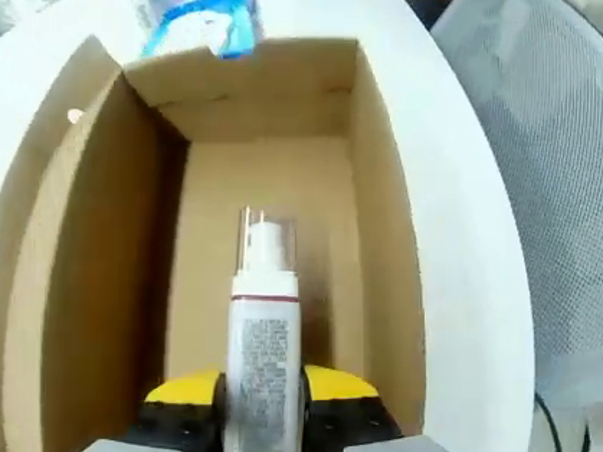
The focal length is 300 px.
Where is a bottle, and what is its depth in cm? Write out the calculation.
Position in the image: (262, 354)
Opposite edges: (228, 349), (300, 351)
Span in pixels = sqrt((300 - 228)^2 + (351 - 349)^2) = 72 px
Actual span ≈ 2.7 cm
Depth = focal length * actual span / span in pixels = 300 * 2.7 / 72 = 11.2 cm
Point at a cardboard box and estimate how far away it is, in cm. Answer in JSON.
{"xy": [192, 137], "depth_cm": 23.1}
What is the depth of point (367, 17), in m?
0.301
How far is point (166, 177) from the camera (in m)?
0.224
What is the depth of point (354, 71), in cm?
16.4
